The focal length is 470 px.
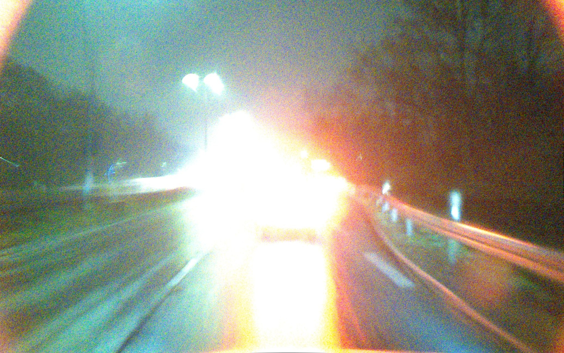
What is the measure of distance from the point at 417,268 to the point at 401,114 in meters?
20.6

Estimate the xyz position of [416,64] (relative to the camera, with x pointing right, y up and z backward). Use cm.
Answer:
(599, 481, -2196)

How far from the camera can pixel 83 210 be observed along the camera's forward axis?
1609 centimetres

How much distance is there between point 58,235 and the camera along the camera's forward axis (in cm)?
1173

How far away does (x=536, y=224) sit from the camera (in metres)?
11.7

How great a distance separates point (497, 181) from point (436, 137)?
17.2 meters

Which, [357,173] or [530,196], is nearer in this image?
[530,196]

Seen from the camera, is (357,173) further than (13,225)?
Yes

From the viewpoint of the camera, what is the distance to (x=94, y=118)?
55.6 ft

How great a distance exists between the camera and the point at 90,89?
1693 centimetres

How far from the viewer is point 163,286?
21.7ft

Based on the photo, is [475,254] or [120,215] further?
[120,215]

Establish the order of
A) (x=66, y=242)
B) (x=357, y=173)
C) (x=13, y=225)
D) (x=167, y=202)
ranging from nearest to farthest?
(x=66, y=242) → (x=13, y=225) → (x=167, y=202) → (x=357, y=173)

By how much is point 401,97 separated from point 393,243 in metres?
16.7

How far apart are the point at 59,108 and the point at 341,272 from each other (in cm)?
4360

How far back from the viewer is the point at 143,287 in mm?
6411

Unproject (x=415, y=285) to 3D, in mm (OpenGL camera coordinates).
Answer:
(1854, -1536, -6830)

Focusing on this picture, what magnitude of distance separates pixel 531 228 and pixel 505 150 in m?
3.04

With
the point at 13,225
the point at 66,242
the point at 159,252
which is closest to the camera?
the point at 159,252

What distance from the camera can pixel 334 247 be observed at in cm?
1018

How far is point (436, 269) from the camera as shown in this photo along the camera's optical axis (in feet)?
25.5

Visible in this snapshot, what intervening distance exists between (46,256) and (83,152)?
892cm

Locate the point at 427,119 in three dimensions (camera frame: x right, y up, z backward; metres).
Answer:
(8.90, 3.26, -29.97)
